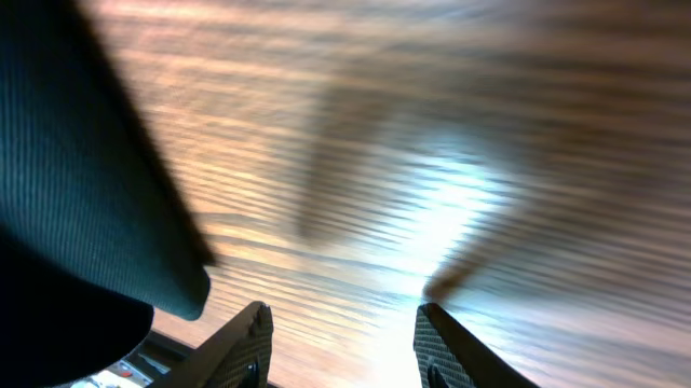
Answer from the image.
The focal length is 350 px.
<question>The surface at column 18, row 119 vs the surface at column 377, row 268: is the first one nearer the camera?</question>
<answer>Yes</answer>
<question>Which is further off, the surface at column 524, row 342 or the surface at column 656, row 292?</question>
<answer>surface at column 524, row 342</answer>
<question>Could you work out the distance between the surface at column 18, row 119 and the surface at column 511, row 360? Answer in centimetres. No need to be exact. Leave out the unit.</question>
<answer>13</answer>
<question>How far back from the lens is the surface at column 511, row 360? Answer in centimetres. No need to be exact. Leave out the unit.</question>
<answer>10</answer>
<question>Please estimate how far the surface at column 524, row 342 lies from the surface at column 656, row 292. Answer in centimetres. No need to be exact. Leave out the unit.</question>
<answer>4</answer>
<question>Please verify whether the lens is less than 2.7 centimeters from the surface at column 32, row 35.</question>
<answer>No</answer>
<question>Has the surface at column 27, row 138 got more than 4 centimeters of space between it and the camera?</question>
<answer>Yes</answer>
